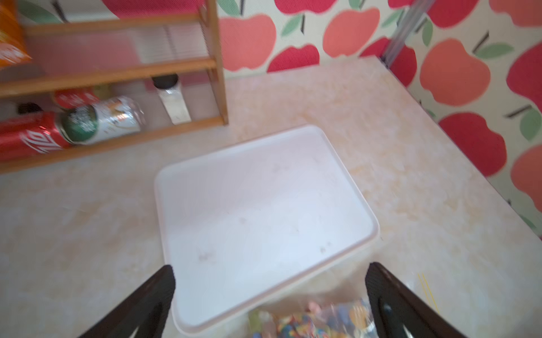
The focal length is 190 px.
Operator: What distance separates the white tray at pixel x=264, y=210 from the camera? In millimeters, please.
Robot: approx. 361 millimeters
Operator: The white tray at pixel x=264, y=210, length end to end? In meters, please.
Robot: approx. 0.383 meters
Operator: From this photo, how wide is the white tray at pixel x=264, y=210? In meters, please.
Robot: approx. 0.272 meters
